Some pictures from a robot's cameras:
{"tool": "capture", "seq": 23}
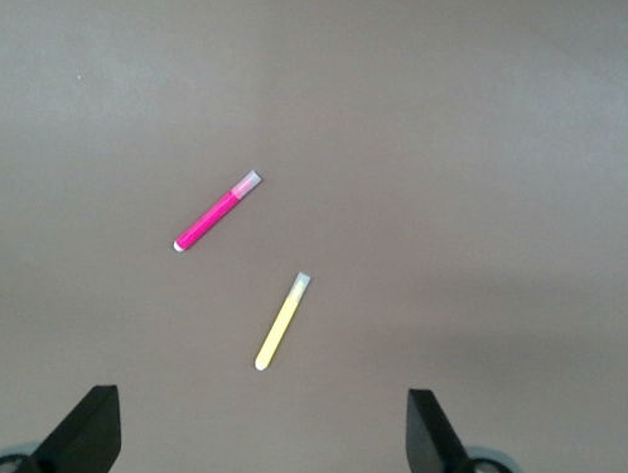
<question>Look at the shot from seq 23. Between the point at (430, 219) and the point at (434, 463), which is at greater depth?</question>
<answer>That would be the point at (430, 219).</answer>
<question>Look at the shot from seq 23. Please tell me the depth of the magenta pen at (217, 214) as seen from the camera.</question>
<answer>583 millimeters.</answer>
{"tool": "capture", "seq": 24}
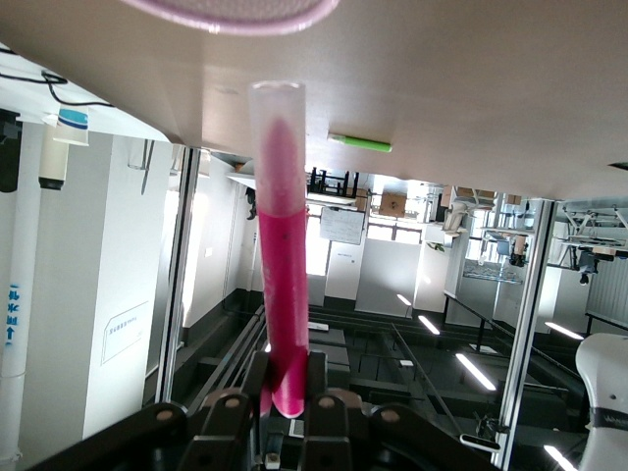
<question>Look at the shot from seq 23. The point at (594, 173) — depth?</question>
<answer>Depth: 587 millimeters.</answer>
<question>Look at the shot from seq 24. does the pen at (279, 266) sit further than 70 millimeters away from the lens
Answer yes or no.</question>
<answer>yes</answer>
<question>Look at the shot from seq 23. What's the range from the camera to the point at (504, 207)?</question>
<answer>It's about 593 millimeters away.</answer>
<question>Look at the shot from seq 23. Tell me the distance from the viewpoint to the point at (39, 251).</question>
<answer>About 593 millimeters.</answer>
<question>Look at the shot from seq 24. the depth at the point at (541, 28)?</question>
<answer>Roughly 284 millimeters from the viewpoint.</answer>
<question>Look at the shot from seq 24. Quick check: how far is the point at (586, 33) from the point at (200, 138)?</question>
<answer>Around 929 millimeters, point to point.</answer>
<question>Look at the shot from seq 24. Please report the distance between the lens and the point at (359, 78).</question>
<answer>Close to 437 millimeters.</answer>
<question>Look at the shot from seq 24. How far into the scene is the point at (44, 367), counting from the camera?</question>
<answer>2495 millimeters from the camera.</answer>
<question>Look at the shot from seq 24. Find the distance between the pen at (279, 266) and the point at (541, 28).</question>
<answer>approx 293 millimeters</answer>
